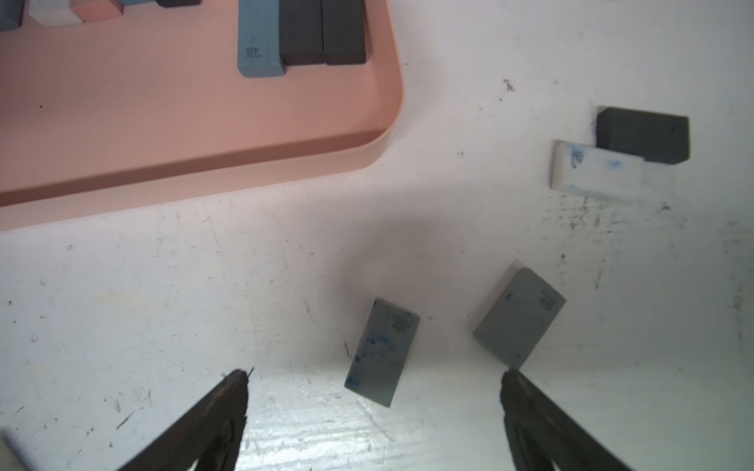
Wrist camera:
[INFO] jaw tip to the black eraser at column 642, row 135 distance: 0.191 m.
[INFO] gripper lateral delta to the blue-stained grey eraser at column 383, row 351: Right 0.004 m.
[INFO] the storage box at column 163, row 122 distance from fingertips: 0.182 m.
[INFO] forward distance from the fingertips along the tool axis to the blue-stained grey eraser at column 383, row 351: 0.033 m.
